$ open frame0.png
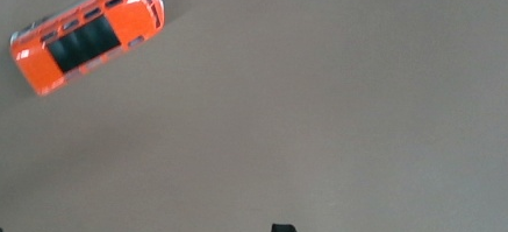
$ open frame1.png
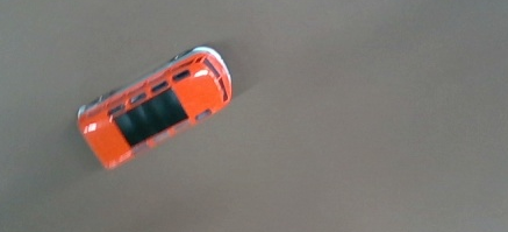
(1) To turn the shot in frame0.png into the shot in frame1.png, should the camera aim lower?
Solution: No
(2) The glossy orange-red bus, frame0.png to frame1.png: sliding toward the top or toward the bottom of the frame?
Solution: Toward the bottom
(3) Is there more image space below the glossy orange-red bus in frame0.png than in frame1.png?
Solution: Yes
